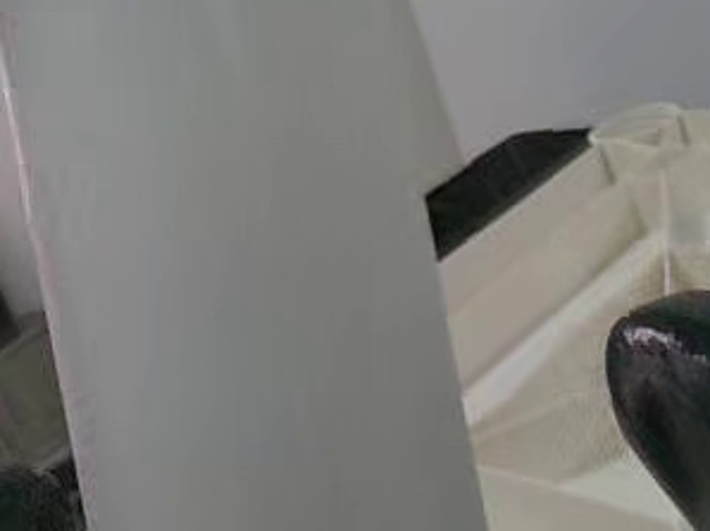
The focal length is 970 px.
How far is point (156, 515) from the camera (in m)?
0.086
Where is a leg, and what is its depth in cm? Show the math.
Position in the image: (248, 379)
Opposite edges: (66, 390), (443, 319)
Size in pixels = √((443 - 66)² + (390 - 319)²) = 384 px
Physical size ≈ 3.6 cm
Depth = focal length · physical size / size in pixels = 970 · 3.6 / 384 = 9.1 cm
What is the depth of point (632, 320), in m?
0.101
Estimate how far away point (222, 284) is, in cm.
8.3
